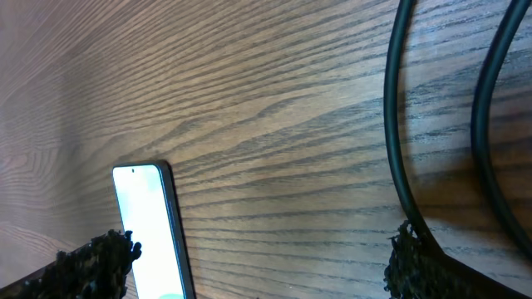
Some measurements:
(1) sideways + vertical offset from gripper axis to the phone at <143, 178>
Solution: You'd move 0.092 metres to the left and 0.035 metres down.
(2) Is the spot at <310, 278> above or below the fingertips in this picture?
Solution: In the picture, the spot at <310, 278> is below the fingertips.
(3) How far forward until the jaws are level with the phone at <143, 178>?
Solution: It's 0.104 metres.
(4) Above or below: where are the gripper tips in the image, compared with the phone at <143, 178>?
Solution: The gripper tips appear below the phone at <143, 178> in the image.
